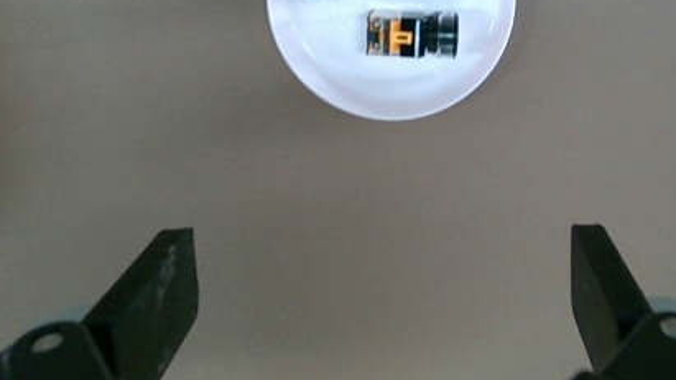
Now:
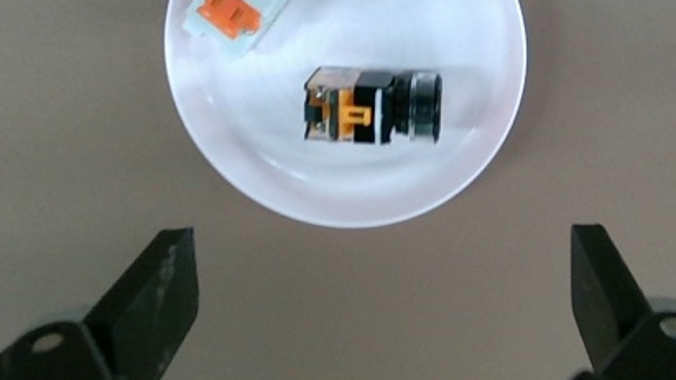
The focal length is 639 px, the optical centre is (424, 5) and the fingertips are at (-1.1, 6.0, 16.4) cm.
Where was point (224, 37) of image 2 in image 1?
out of view
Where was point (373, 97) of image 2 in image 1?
[414, 24]
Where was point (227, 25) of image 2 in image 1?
out of view
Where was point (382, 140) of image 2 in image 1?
[419, 55]
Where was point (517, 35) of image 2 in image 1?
out of view
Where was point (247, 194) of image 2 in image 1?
[320, 96]
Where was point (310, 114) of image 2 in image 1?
[370, 37]
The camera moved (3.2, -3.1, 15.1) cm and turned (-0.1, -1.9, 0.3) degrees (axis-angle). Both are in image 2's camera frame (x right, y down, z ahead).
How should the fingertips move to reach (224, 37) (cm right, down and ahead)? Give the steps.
In image 1: out of view, so can't triangulate
Estimated depth ~ 31.6 cm
Right of the camera = (x - centre x) * depth / focal length = (224 - 424) * 31.6 / 639 = -9.9 cm
Down from the camera = (y - centre y) * depth / focal length = (37 - 5) * 31.6 / 639 = 1.6 cm
Offset = (right, down, depth) - fingertips = (-9.9, 1.6, 31.6) - (-1.1, 6.0, 16.4) = (-8.8, -4.4, 15.2) cm
Between the fingers? no
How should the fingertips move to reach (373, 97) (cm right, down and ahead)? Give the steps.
In image 1: (414, 24)
Lens distortion: small
Without the rotation = (414, 24) rotated by (0.1, 1.9, -0.3) degrees = (435, 23)
Disparity in y = 23 - 97 = -74 px
Pixels from centre = 23 - 5 = 18 px
Depth = (focal length * move down - pixels from centre * move ahead) / disparity = (639 * (-3.1) - 18 * 15.1) / (-74) = (-1980.9 - 271.8) / (-74) = -2252.7 / (-74) = 30.4 cm
Right of the camera = (x - centre x) * depth / focal length = (373 - 424) * 30.4 / 639 = -2.4 cm
Down from the camera = (y - centre y) * depth / focal length = (97 - 5) * 30.4 / 639 = 4.4 cm
Offset = (right, down, depth) - fingertips = (-2.4, 4.4, 30.4) - (-1.1, 6.0, 16.4) = (-1.3, -1.6, 14.0) cm
Between the fingers? no
